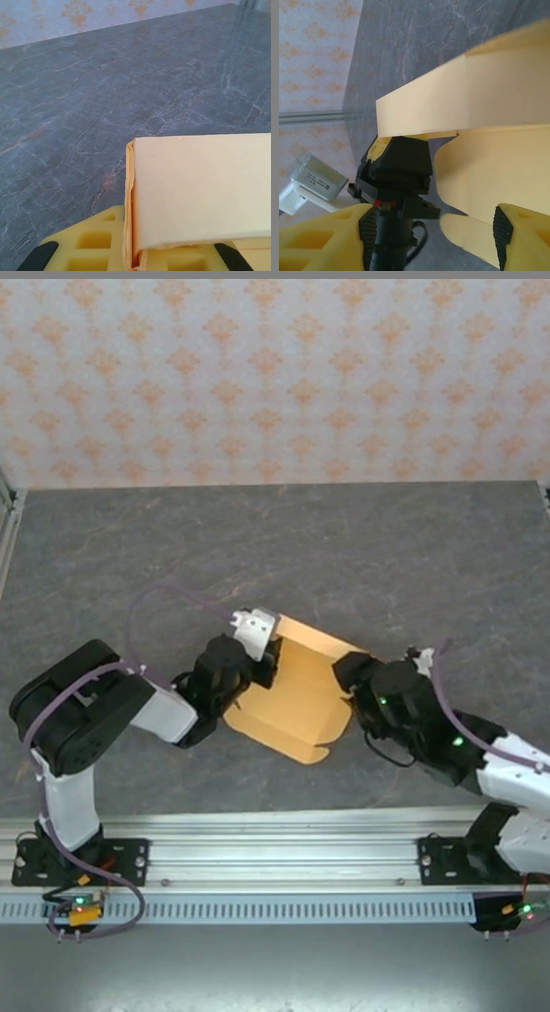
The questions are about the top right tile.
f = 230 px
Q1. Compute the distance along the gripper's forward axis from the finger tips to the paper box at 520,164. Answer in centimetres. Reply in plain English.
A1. Measured along the approach axis, the fingertips are short of the paper box at 520,164 by 10.8 centimeters.

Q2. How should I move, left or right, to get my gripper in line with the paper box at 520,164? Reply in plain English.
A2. From the hand's current position, the paper box at 520,164 is to the right.

